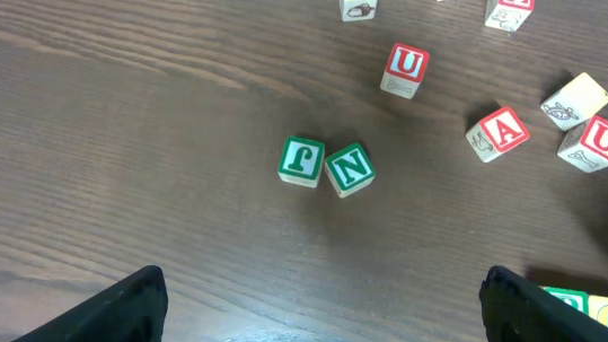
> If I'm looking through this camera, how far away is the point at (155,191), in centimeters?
30.7 cm
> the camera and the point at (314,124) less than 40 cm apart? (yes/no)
yes
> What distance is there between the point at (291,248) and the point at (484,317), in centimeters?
20.8 cm
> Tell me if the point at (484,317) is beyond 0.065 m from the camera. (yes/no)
yes
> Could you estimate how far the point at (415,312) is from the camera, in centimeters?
27.4 cm
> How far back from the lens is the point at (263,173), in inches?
12.0 in
